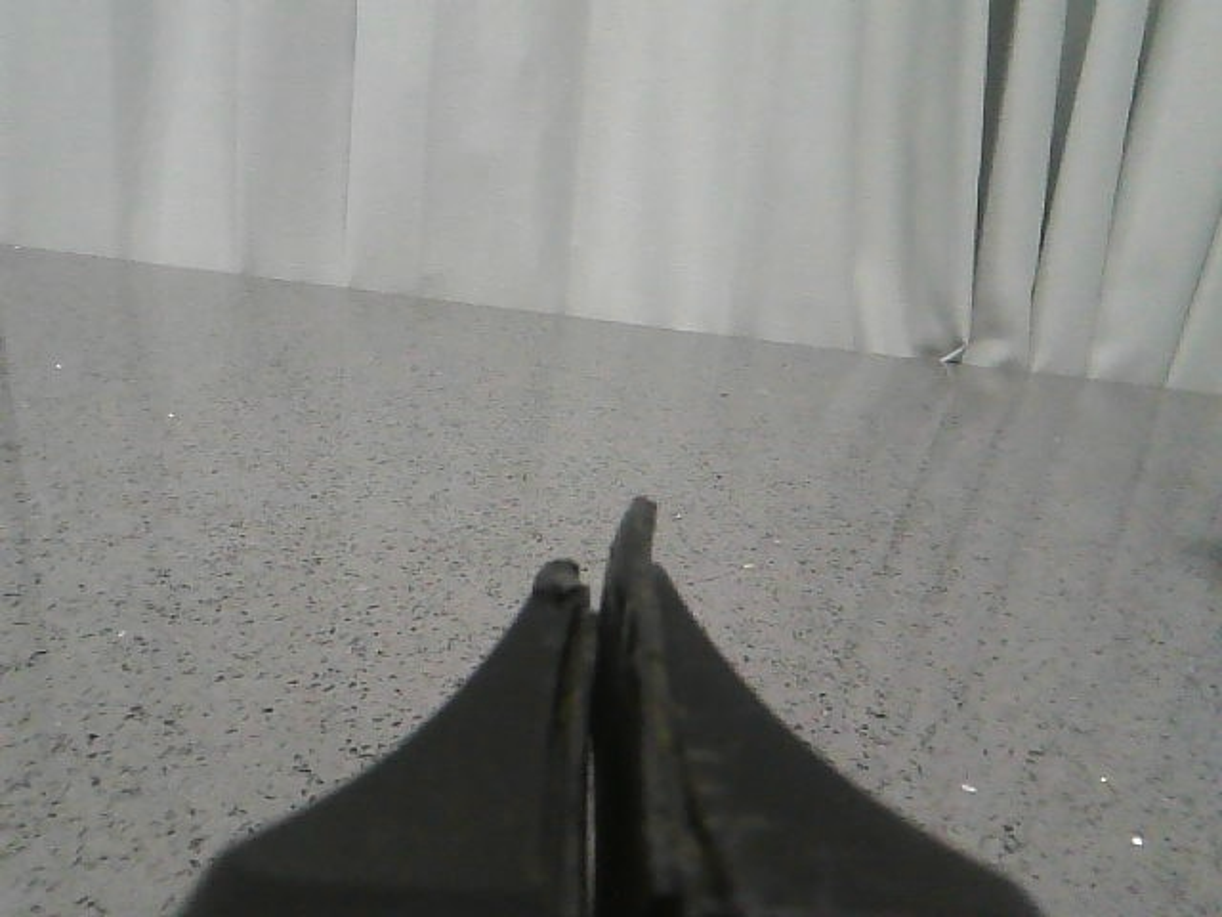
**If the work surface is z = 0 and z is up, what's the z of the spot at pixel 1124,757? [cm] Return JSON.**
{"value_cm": 0.0}

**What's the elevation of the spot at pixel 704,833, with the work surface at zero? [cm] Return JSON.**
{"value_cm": 12.3}

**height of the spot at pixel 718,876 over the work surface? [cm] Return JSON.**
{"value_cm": 12.3}

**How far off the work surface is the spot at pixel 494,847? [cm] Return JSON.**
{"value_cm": 12.3}

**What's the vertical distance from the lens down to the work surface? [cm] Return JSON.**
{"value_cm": 16.8}

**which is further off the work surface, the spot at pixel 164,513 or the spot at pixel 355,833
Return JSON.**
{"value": "spot at pixel 355,833"}

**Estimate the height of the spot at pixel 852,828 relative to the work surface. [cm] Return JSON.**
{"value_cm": 12.4}

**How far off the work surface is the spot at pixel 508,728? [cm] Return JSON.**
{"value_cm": 11.9}

